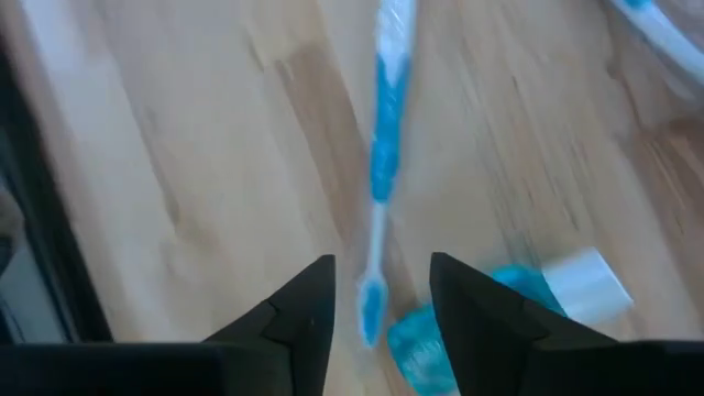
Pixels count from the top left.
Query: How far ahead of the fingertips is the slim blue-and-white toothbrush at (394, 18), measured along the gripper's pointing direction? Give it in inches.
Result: roughly 2.6 inches
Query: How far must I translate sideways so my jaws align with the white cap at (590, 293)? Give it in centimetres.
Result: right: 7.1 centimetres
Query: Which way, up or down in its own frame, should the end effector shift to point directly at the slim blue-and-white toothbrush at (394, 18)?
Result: up
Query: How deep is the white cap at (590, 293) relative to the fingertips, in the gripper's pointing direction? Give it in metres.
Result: roughly 0.007 metres
